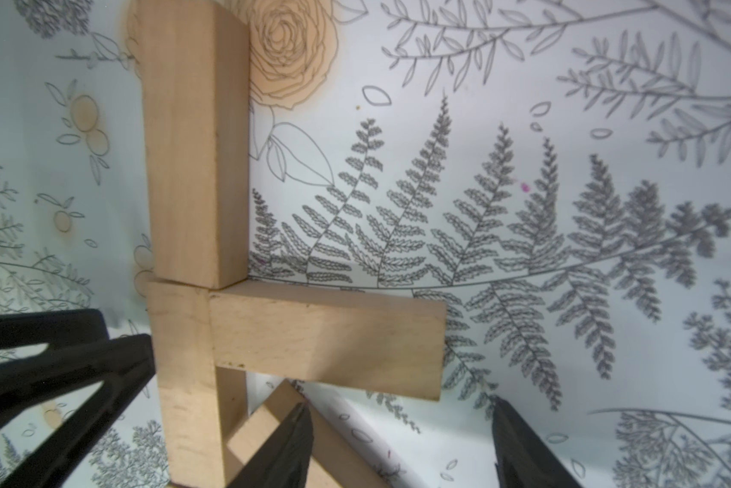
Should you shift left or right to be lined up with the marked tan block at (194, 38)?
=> Left
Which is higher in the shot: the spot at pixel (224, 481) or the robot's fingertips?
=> The robot's fingertips
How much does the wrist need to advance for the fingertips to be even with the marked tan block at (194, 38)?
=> 3.2 cm
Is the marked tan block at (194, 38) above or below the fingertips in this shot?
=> Above
